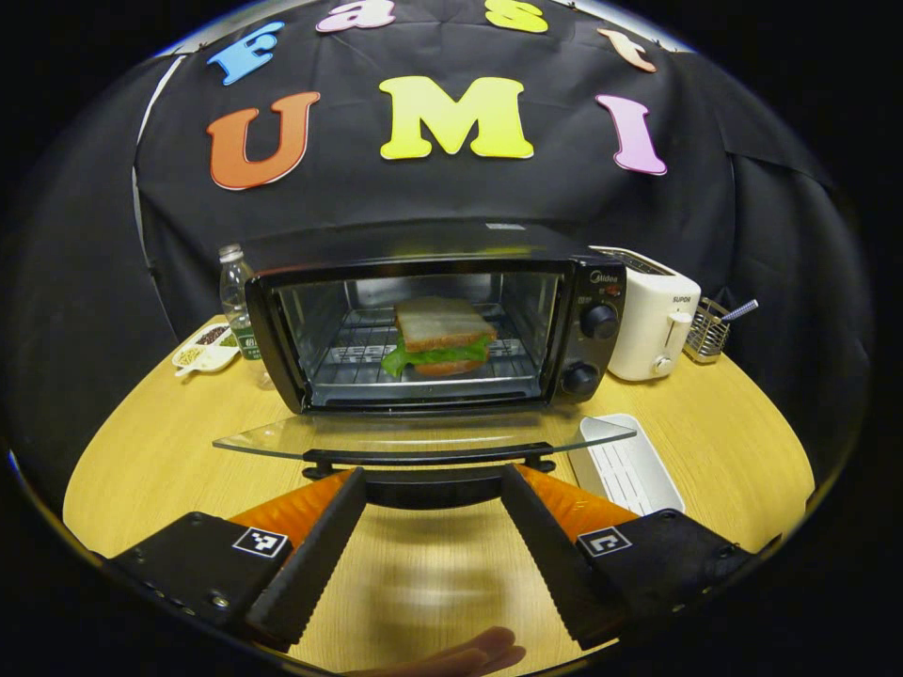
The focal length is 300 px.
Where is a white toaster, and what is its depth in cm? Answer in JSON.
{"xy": [660, 292], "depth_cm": 26.6}
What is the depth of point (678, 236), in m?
0.533
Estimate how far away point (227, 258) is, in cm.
27.4
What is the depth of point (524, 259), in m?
0.214
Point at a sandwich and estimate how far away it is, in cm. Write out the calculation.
Location: (447, 335)
Endpoints: (399, 337), (495, 334)
Size in pixels = sqrt((495 - 399)**2 + (337 - 334)**2) = 96 px
Real size ~ 9.7 cm
Distance from the camera = focal length * real size / size in pixels = 300 * 9.7 / 96 = 30.3 cm
